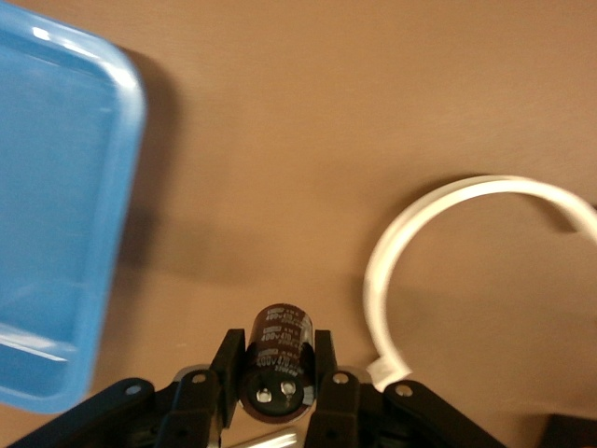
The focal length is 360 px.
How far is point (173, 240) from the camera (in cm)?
25.3
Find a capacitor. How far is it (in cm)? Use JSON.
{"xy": [276, 386], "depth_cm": 13.0}
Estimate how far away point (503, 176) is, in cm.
22.8
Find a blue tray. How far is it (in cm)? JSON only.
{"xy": [73, 102], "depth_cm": 23.1}
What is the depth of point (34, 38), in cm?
19.7
